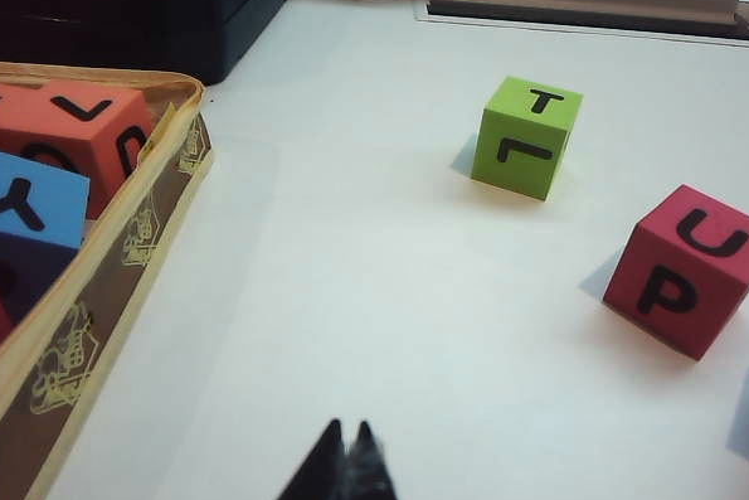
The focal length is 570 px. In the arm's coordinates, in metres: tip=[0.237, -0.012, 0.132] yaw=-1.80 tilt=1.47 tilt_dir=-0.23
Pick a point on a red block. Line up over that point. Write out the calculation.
Red block: at (694, 270)
Going straight down, the gripper lands: below the image
Offset right in the image ≈ 0.137 m
Offset up in the image ≈ 0.136 m
Image right, in the arm's axes = (cos(yaw), sin(yaw)) = (cos(-1.80), sin(-1.80)) = (-0.227, -0.974)
Image up, in the arm's axes = (-sin(yaw), cos(yaw)) = (0.974, -0.227)
Move = offset right · image right + offset up · image up = 0.137 · (-0.227, -0.974) + 0.136 · (0.974, -0.227) = (0.101, -0.164) m
New position = tip + move = (0.237, -0.012) + (0.101, -0.164) = (0.338, -0.176) m
Length of the move = √(0.101² + (-0.164)²) = 0.193 m
Already lined up (within 0.02 m)? 0.193 ≥ 0.02, so no
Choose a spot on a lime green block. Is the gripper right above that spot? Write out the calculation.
Lime green block: at (528, 137)
Going straight down, the gripper lands: below the image
Offset right in the image ≈ 0.082 m
Offset up in the image ≈ 0.244 m
Image right, in the arm's axes = (cos(yaw), sin(yaw)) = (cos(-1.80), sin(-1.80)) = (-0.227, -0.974)
Image up, in the arm's axes = (-sin(yaw), cos(yaw)) = (0.974, -0.227)
Move = offset right · image right + offset up · image up = 0.082 · (-0.227, -0.974) + 0.244 · (0.974, -0.227) = (0.219, -0.135) m
New position = tip + move = (0.237, -0.012) + (0.219, -0.135) = (0.456, -0.147) m
Length of the move = √(0.219² + (-0.135)²) = 0.257 m
Lined up (within 0.02 m)? 0.257 ≥ 0.02, so no
